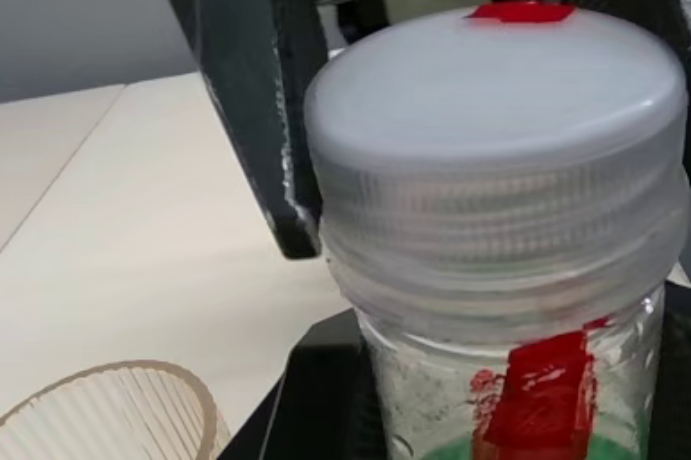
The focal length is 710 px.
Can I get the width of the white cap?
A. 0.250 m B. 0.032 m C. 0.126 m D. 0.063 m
B

